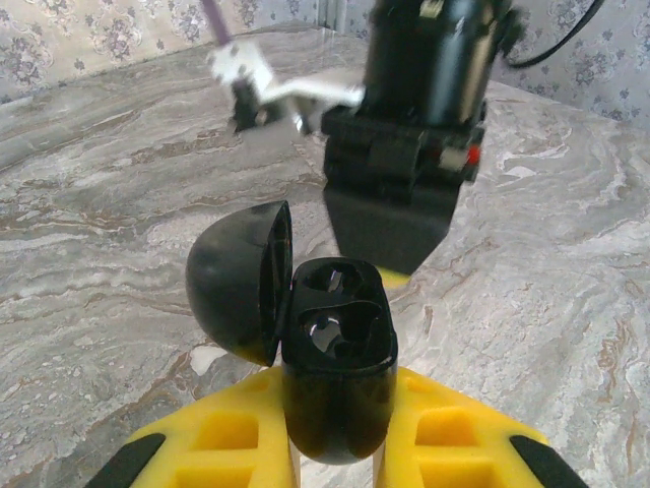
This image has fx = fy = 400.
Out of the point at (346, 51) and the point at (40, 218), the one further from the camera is the point at (346, 51).
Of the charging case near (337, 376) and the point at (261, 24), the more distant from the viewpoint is the point at (261, 24).
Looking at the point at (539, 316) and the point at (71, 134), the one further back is the point at (71, 134).
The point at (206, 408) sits 7.0 centimetres from the camera.
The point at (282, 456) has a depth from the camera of 5.8 centimetres.
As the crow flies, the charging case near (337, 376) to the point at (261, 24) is 76.0 centimetres.
